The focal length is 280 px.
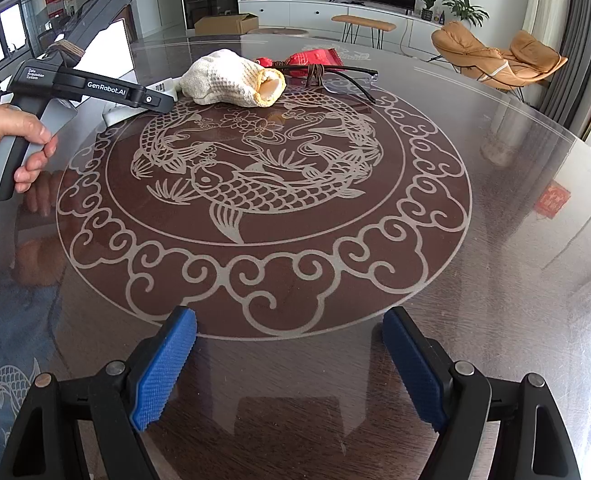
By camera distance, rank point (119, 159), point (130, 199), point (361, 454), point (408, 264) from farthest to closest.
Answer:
point (119, 159) → point (130, 199) → point (408, 264) → point (361, 454)

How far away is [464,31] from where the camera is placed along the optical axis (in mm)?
1453

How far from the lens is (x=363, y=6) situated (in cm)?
214.2

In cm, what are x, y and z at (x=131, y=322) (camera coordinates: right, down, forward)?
(-8.1, 4.2, 11.8)

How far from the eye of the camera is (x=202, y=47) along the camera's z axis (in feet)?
1.377

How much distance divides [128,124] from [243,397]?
10.82 inches

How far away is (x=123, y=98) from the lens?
0.181m

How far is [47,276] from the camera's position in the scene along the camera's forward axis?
0.420 feet

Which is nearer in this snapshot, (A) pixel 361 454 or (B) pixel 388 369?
(A) pixel 361 454

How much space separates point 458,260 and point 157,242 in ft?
0.575

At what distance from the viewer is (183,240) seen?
0.486 feet

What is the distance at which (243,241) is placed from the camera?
0.489 ft

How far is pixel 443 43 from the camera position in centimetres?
137.1

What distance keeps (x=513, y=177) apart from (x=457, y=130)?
0.251 feet

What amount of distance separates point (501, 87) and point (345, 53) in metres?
1.778

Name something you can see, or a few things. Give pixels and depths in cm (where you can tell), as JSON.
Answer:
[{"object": "white box wall", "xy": [110, 47], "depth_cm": 29.8}, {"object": "round glass table", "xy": [264, 179]}, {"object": "pouch", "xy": [228, 81], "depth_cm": 21.4}]

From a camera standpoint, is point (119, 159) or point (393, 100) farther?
point (393, 100)

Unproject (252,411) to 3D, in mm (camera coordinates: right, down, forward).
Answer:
(-17, 70, 99)
